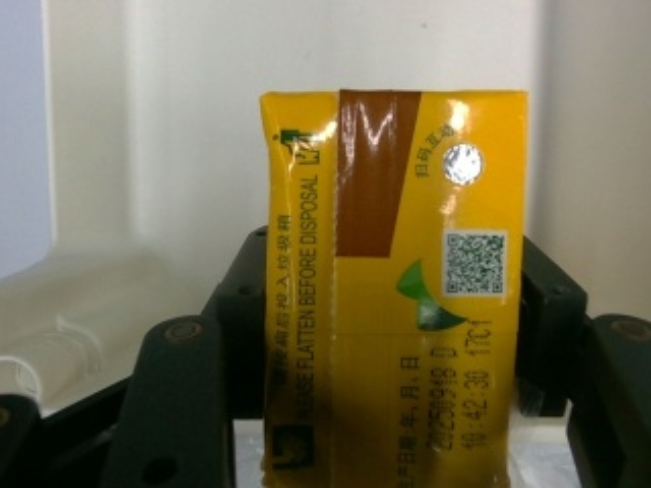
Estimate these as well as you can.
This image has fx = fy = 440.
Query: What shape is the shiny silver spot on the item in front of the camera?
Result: The silver spot is round.
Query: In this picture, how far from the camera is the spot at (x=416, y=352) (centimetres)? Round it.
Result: 7
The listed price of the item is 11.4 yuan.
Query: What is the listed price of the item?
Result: The listed price is 11.4 yuan.
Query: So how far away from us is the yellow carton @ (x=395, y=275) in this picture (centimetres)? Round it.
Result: 7
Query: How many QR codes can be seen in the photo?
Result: There is one QR code.
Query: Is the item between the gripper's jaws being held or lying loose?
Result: It is being held by the gripper.
